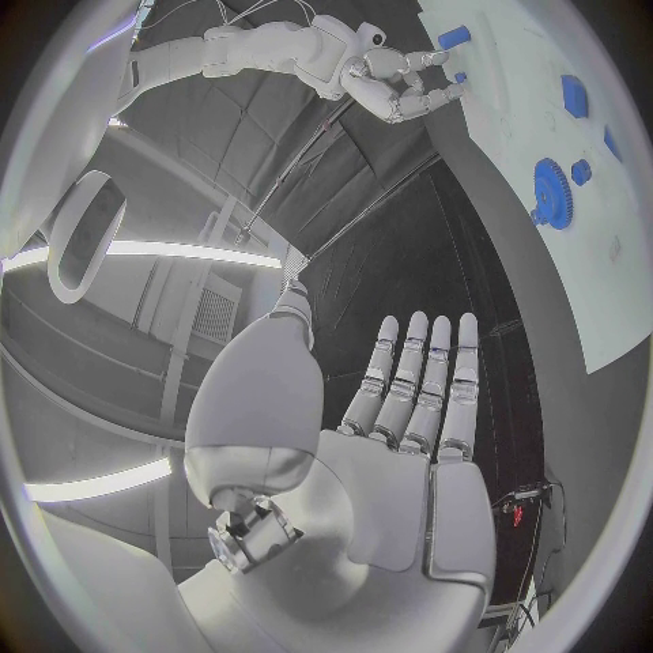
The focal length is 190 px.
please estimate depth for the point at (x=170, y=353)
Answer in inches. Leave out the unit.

59.7

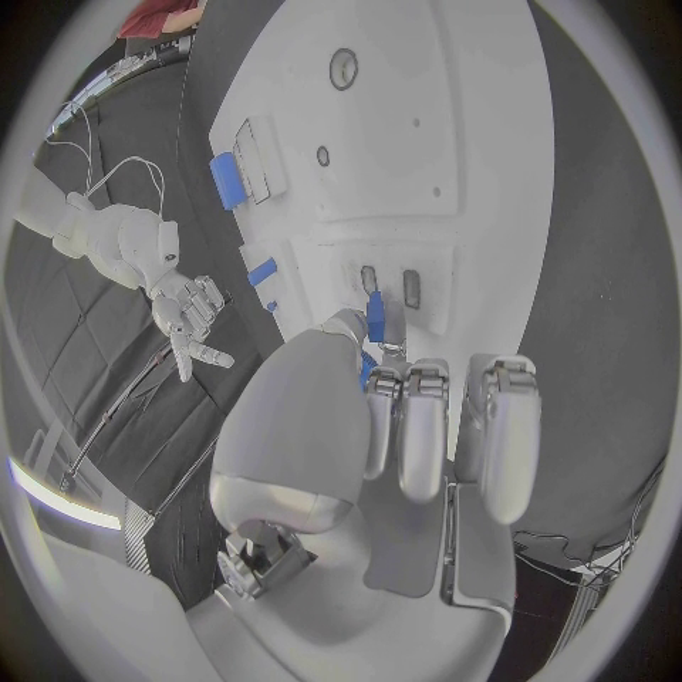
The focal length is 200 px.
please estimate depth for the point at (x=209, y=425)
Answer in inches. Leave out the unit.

41.7

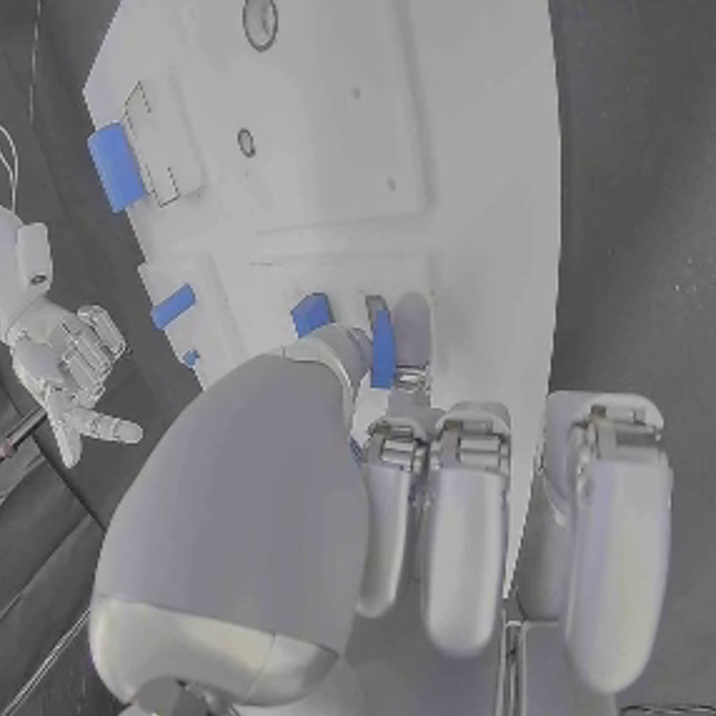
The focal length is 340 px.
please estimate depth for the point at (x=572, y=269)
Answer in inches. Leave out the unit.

4.5

